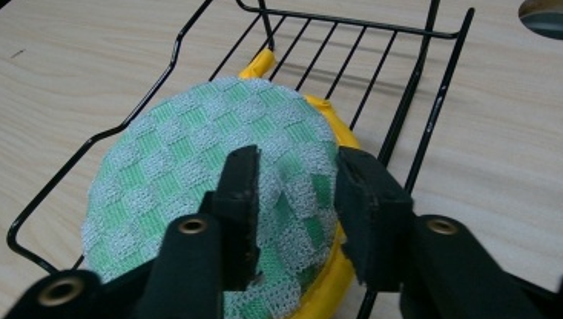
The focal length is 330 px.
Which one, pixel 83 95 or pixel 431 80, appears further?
pixel 83 95

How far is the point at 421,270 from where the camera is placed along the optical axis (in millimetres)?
64

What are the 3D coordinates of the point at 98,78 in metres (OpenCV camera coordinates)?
(-0.156, -0.069, 0.277)

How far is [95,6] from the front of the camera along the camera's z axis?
34.5 cm

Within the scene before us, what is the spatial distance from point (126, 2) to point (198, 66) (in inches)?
6.02

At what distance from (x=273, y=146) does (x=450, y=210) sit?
97mm

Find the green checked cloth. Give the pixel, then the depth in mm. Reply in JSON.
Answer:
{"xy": [197, 169], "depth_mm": 118}

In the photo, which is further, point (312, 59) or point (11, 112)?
point (11, 112)

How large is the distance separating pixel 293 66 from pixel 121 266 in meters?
0.18

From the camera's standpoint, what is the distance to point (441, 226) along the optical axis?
0.07 meters

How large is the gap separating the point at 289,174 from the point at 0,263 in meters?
0.20

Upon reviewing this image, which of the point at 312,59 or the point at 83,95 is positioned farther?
the point at 83,95

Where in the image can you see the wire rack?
[177, 46]

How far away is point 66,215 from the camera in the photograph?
209 millimetres

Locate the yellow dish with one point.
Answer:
(327, 284)

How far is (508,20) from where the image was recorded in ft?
0.72

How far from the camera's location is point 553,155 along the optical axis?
0.553ft

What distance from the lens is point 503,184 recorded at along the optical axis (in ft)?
0.54

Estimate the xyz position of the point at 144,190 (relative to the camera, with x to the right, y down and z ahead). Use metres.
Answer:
(-0.054, 0.012, 0.129)

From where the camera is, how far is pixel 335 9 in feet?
0.85
